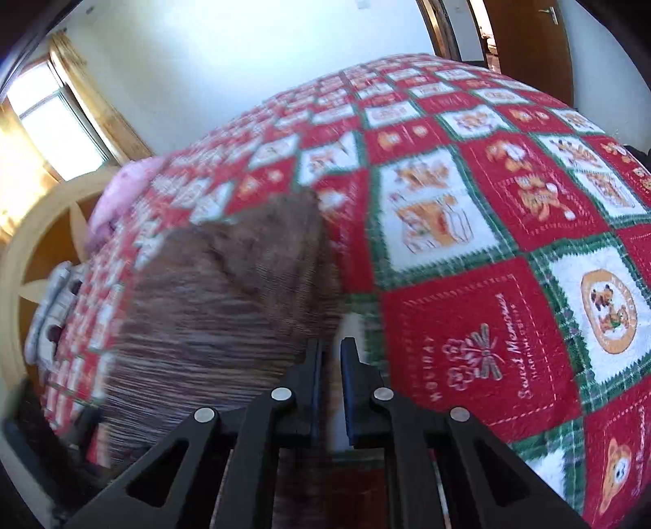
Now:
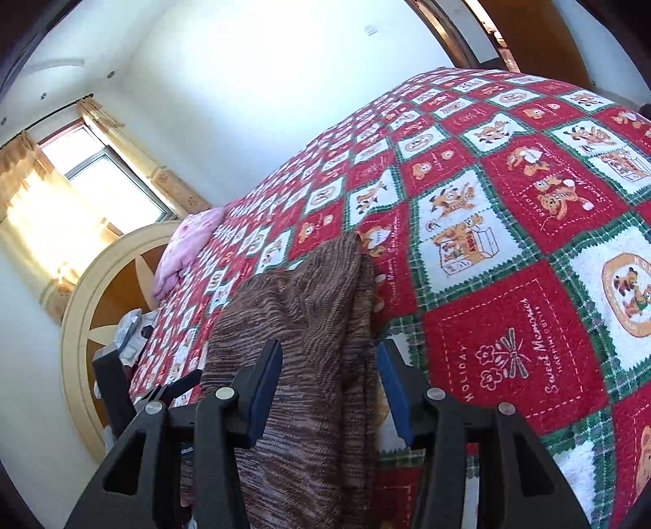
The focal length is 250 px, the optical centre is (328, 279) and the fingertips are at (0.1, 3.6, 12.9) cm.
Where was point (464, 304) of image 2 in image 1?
[430, 288]
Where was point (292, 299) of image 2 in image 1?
[234, 259]
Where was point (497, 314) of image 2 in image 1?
[468, 306]
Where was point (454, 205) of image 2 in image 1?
[424, 181]
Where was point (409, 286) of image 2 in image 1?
[365, 258]
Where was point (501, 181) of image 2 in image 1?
[480, 169]
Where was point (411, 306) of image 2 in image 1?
[366, 281]
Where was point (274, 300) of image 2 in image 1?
[210, 259]
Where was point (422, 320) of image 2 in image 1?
[379, 299]
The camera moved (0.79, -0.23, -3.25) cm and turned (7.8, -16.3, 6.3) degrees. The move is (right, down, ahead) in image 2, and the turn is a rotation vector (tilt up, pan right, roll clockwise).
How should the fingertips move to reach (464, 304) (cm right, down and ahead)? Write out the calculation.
In image 1: (430, 288)
Lens distortion: too large to triangulate
Depth ~ 14.7 cm
Right of the camera ~ 8.9 cm
Down from the camera ~ 1.6 cm
Offset = (right, down, depth) - fingertips = (8.9, 1.6, 14.7) - (0.1, 3.6, 12.9) = (8.8, -2.0, 1.8) cm
Would closing now pinch that exact spot? no
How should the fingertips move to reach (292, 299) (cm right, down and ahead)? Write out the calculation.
In image 1: (234, 259)
Lens distortion: too large to triangulate
Depth ~ 22.8 cm
Right of the camera = (x - centre x) * depth / focal length = (292 - 328) * 22.8 / 250 = -3.3 cm
Down from the camera = (y - centre y) * depth / focal length = (299 - 279) * 22.8 / 250 = 1.8 cm
Offset = (right, down, depth) - fingertips = (-3.3, 1.8, 22.8) - (0.1, 3.6, 12.9) = (-3.4, -1.8, 9.9) cm
Would closing now pinch that exact spot? no
